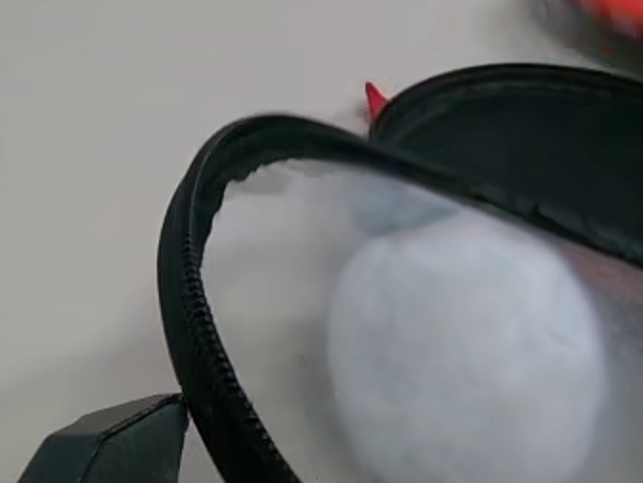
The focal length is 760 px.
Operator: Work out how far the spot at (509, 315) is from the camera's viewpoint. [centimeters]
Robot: 14.6cm
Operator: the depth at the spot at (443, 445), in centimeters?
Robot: 14.7cm
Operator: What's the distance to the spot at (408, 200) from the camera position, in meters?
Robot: 0.169m
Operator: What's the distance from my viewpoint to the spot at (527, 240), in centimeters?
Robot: 15.6cm
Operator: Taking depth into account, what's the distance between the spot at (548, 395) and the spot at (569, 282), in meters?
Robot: 0.024m
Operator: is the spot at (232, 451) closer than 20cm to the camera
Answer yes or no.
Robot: yes
